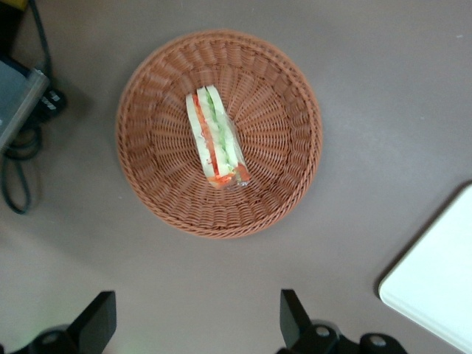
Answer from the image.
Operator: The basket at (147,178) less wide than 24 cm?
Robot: No
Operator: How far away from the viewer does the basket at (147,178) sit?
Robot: The estimated depth of the basket at (147,178) from the camera is 0.443 m.
